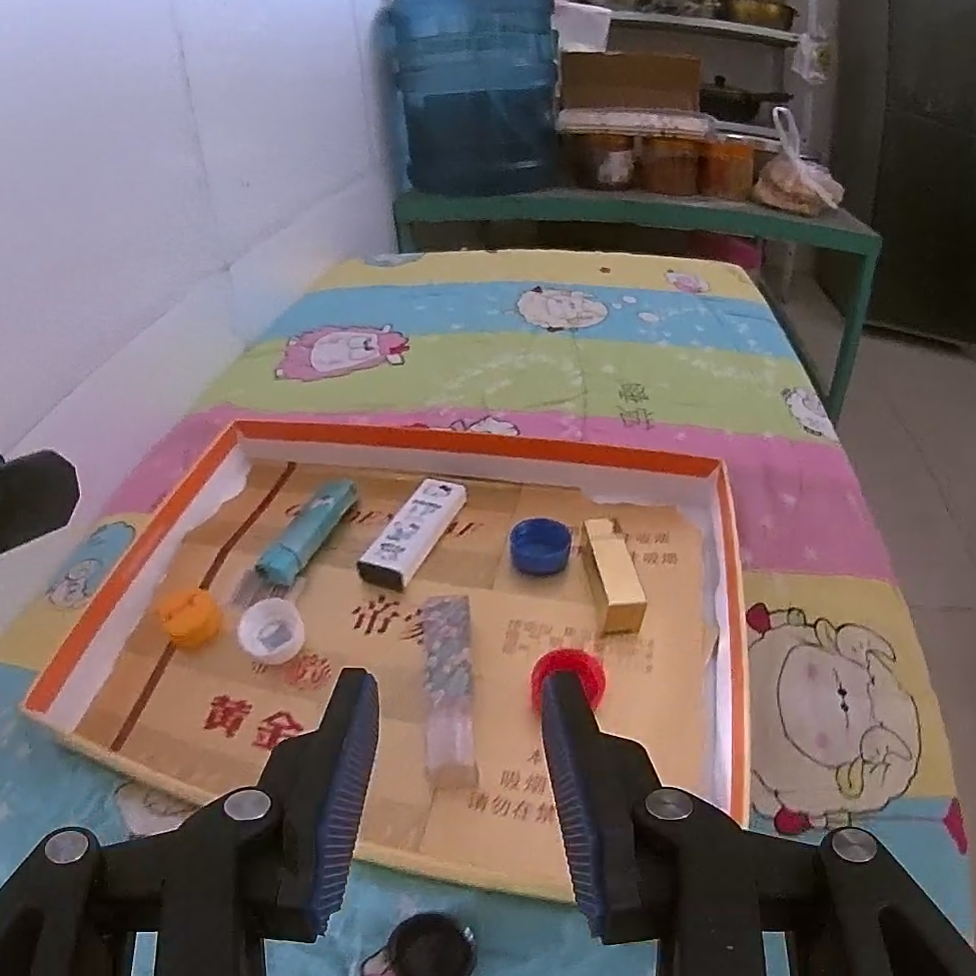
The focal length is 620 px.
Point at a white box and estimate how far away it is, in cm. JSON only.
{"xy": [414, 520], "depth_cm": 31.9}
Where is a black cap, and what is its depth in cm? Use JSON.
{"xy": [428, 950], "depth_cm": 17.2}
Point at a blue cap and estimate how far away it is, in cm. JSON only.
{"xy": [539, 543], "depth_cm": 31.1}
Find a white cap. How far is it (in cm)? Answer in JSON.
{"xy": [270, 629], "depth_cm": 28.1}
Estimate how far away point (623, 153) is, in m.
0.854
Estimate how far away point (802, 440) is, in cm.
37.8
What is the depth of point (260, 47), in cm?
47.4
